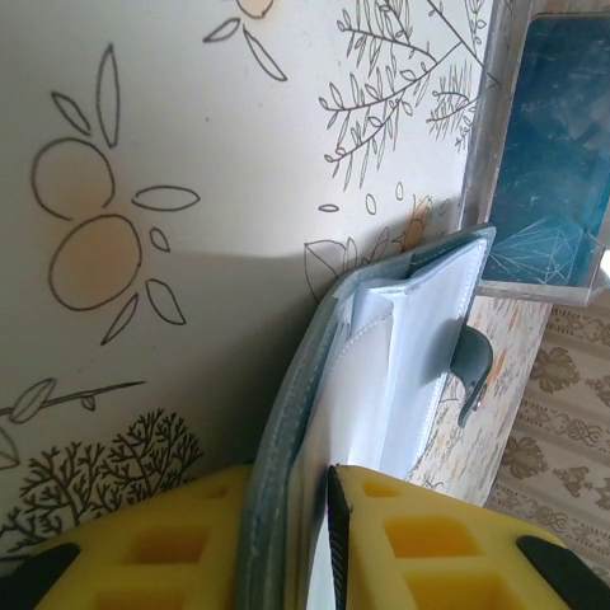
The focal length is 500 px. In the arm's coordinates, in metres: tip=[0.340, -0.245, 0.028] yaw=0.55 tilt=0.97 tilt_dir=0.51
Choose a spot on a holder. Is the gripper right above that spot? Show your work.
Holder: pixel (385, 369)
Spot straight below the gripper: (297, 486)
Gap right in the picture ≈ 0.048 m
Gap up in the picture ≈ -0.002 m
Picture right, in the arm's axes = (cos(yaw), sin(yaw)) = (cos(0.55), sin(0.55)) = (0.853, 0.523)
Picture up, in the arm's axes = (-sin(yaw), cos(yaw)) = (-0.523, 0.853)
Move = gap right × picture right + gap up × picture up = 0.048 × (0.853, 0.523) + (-0.002) × (-0.523, 0.853) = (0.042, 0.023) m
New position = tip + move = (0.340, -0.245) + (0.042, 0.023) = (0.382, -0.222) m
Length of the move = √(0.042² + 0.023²) = 0.048 m
Lined up (within 0.02 m)? 0.048 ≥ 0.02, so no
